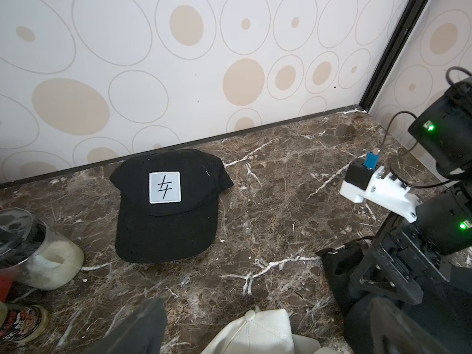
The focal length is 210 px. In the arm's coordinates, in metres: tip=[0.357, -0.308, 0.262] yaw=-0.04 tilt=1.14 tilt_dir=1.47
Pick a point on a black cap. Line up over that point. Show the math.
Black cap: pixel (170, 185)
Going straight down, the gripper lands at: (244, 345)
Gap right in the image ≈ -0.138 m
Gap up in the image ≈ 0.208 m
Image right, in the arm's axes = (cos(yaw), sin(yaw)) = (cos(-0.04), sin(-0.04)) = (0.999, -0.040)
Image up, in the arm's axes = (-sin(yaw), cos(yaw)) = (0.040, 0.999)
Move = gap right × image right + gap up × image up = -0.138 × (0.999, -0.040) + 0.208 × (0.040, 0.999) = (-0.130, 0.213) m
Target = tip + move = (0.357, -0.308) + (-0.130, 0.213) = (0.227, -0.095) m
Length of the move = √((-0.130)² + 0.213²) = 0.250 m
Already lined up (within 0.02 m)? 0.250 ≥ 0.02, so no
